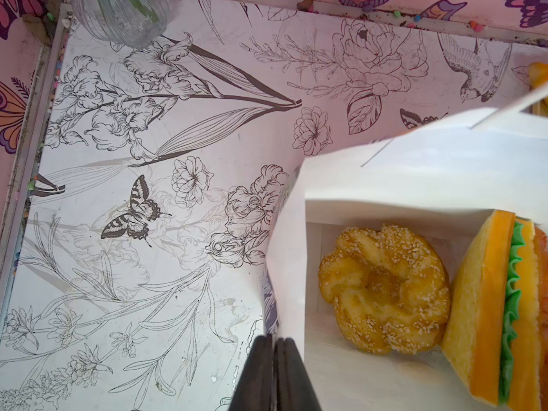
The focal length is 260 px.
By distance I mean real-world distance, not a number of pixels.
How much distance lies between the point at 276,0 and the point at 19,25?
0.370 meters

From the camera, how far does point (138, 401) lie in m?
0.330

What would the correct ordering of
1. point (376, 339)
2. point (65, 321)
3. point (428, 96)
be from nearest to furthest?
point (376, 339)
point (65, 321)
point (428, 96)

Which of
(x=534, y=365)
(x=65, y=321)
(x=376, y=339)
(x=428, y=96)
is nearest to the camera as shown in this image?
(x=534, y=365)

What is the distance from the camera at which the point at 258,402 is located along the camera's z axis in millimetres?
64

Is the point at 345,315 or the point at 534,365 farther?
the point at 345,315

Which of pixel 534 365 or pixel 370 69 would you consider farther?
pixel 370 69

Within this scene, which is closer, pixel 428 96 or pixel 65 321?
pixel 65 321

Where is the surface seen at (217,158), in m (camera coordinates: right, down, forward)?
(-0.076, -0.059, 0.358)

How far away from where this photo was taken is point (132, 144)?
358 mm

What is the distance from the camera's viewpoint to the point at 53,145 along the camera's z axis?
35.7 cm

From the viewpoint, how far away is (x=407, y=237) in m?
0.225

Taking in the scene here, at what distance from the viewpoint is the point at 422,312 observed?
213 millimetres

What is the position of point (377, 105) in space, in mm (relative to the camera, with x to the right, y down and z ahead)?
(146, -133, 368)

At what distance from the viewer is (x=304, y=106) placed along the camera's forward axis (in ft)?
1.203

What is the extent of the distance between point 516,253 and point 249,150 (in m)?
0.290

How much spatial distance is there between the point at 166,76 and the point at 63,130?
15.3 centimetres

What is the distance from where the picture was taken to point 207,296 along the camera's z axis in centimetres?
34.1

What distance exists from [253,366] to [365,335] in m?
0.185

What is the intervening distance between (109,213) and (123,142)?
9.0cm

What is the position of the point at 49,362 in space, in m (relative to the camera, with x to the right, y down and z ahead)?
(-0.276, 0.181, 0.333)

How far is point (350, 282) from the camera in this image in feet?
0.812

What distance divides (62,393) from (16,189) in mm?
269
